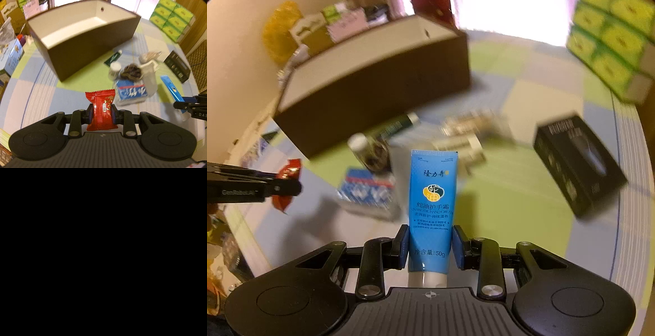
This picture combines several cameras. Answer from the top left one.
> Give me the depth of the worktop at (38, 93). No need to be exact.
About 20 cm
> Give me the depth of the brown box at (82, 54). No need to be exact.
About 21 cm
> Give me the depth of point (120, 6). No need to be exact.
About 29 cm
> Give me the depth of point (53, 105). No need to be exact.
About 20 cm
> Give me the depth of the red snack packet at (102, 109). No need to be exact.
About 13 cm
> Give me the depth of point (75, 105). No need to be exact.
About 21 cm
